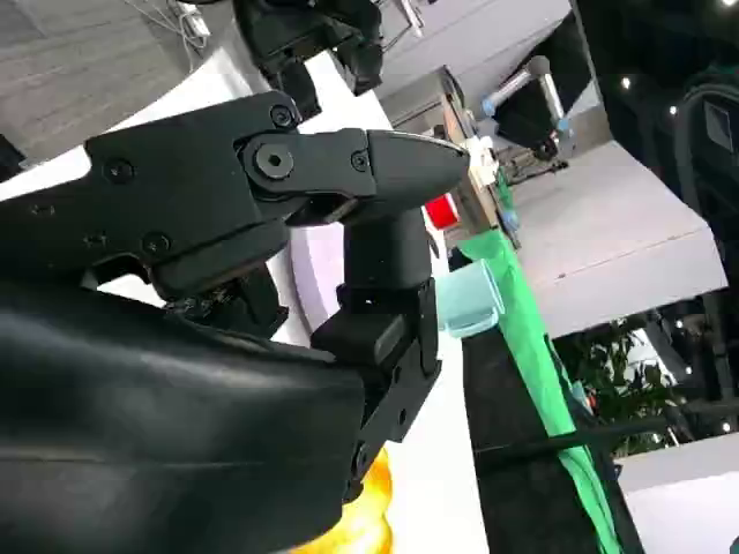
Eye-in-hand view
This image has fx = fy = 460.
From the camera's point of view, is the spot at [607, 177] or the spot at [478, 373] farther away?
[A] the spot at [607, 177] [B] the spot at [478, 373]
A
Work out how far the spot at [719, 354] is from the camera's viewpoint.
[A] 4.33m [B] 2.66m
A
Between the spot at [719, 354] and the spot at [582, 189], what's the distance?
[A] 1.72m [B] 4.73m [C] 1.04m [D] 2.86m
D
